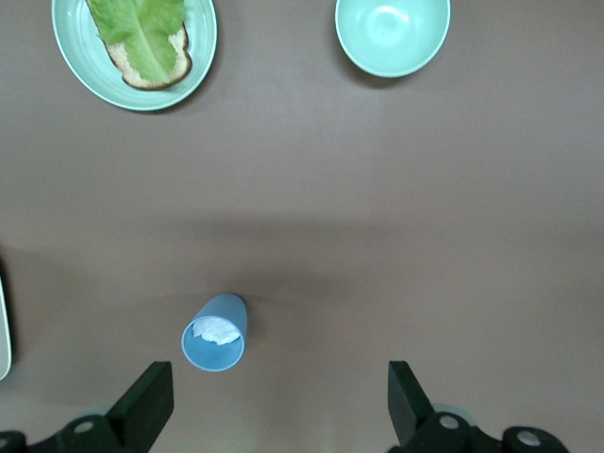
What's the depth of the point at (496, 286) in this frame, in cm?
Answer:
56 cm
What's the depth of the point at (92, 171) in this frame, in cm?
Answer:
51 cm
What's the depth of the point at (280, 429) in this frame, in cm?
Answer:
62 cm
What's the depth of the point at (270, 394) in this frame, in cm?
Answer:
60 cm
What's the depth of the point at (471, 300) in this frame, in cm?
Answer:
57 cm
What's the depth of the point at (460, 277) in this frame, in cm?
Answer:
56 cm
